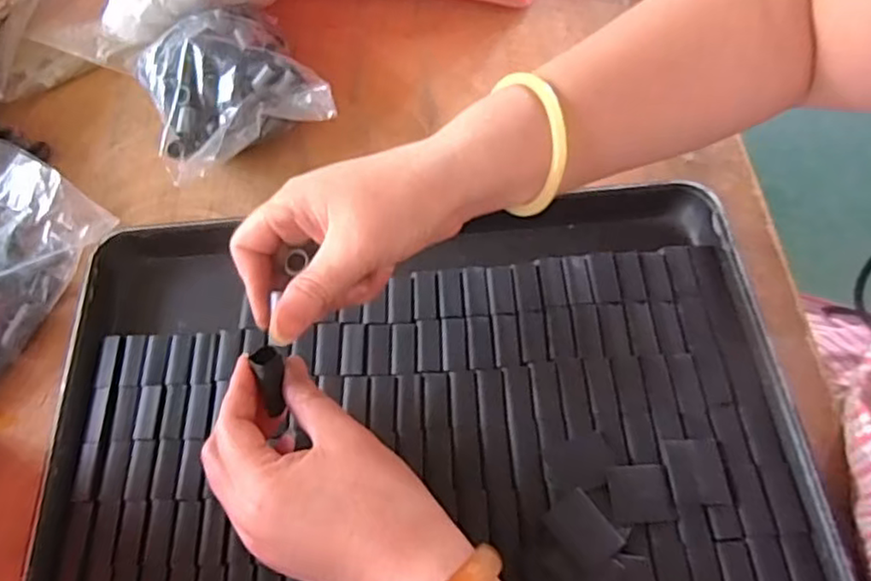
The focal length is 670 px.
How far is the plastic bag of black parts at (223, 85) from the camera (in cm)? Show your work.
Edges: (160, 154), (328, 84)
Actual size ~ 13.2 cm
Apparent size = sqrt((328 - 160)**2 + (154 - 84)**2) = 182 px
Distance from the camera = focal length * actual size / apparent size = 670 * 13.2 / 182 = 48.6 cm
